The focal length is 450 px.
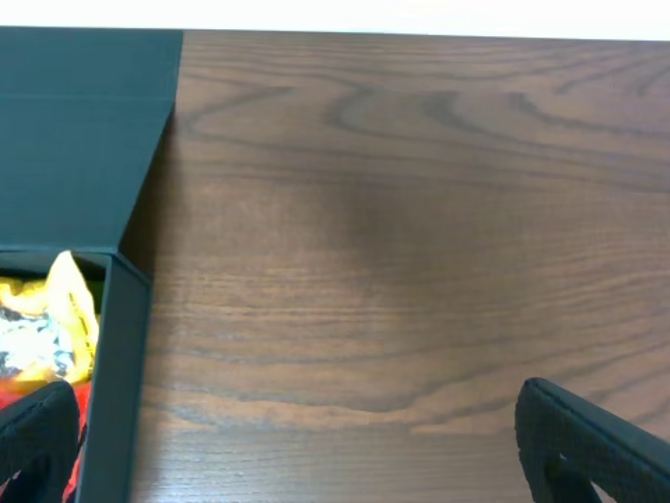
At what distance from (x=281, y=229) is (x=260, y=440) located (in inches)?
6.25

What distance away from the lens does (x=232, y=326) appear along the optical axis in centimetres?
33.7

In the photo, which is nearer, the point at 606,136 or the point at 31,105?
the point at 31,105

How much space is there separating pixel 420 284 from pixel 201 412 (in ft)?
0.626

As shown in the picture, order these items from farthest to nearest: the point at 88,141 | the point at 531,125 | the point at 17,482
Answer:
the point at 531,125 > the point at 88,141 > the point at 17,482

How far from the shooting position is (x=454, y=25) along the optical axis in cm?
43.6

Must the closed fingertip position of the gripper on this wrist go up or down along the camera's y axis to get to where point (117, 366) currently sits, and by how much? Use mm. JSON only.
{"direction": "down", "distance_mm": 39}

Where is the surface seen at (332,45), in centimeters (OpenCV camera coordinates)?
(-0.3, -19.2, 42.3)

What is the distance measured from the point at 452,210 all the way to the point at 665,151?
0.663 feet

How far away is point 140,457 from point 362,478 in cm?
15.5

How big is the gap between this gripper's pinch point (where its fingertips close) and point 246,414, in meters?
0.246

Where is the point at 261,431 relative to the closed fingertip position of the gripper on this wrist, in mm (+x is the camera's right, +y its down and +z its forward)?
(-43, 93, 224)

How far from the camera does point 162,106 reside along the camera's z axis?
0.380 metres

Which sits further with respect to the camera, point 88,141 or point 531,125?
point 531,125

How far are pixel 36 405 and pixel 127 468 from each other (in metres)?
0.258

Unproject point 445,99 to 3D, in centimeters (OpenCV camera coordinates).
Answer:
(9.8, -13.6, 41.6)

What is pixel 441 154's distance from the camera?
1.310ft

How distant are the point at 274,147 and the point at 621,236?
297mm

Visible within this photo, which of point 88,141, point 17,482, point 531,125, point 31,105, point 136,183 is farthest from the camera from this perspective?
point 531,125

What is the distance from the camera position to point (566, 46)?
448mm

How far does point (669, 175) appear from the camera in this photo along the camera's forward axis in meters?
0.417

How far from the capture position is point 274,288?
34.9cm

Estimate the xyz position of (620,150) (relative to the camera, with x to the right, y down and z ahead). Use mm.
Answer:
(248, -89, 419)

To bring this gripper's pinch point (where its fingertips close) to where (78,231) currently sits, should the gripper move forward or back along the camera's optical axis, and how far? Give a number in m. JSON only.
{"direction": "forward", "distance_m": 0.173}

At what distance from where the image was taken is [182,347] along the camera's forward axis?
1.076 ft

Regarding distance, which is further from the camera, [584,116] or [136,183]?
[584,116]

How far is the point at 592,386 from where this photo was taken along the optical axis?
35.5 cm
